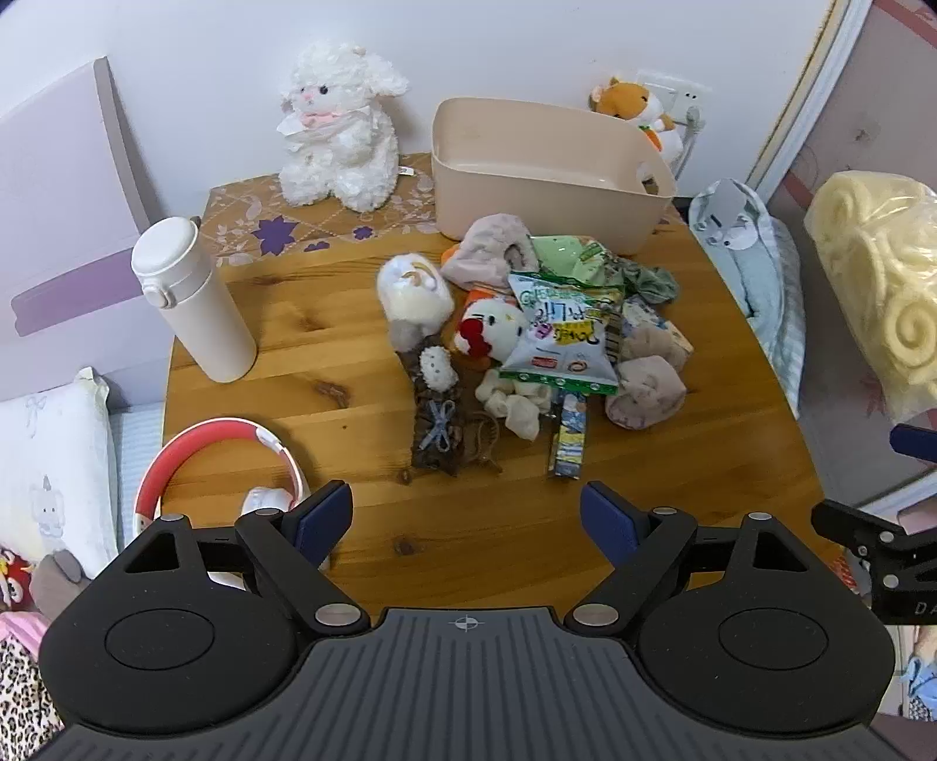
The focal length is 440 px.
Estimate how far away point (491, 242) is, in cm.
45.3
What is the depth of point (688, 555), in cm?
8.6
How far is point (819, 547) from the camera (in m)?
0.390
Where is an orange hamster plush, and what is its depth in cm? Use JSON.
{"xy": [636, 109], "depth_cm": 54.1}
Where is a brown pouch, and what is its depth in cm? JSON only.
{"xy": [437, 428], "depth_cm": 39.1}
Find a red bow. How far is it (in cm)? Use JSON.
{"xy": [476, 336], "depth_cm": 40.8}
